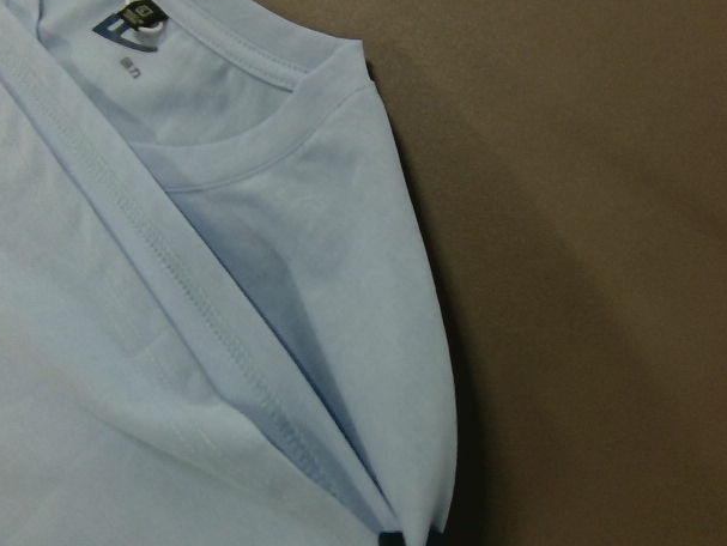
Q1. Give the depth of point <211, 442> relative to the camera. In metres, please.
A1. 0.189m

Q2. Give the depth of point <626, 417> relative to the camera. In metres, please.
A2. 0.175m

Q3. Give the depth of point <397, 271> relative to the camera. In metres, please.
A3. 0.186m

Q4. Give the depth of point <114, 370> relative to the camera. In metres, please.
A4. 0.216m

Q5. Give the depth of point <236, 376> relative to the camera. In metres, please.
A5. 0.195m

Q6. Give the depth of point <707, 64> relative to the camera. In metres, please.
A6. 0.175m

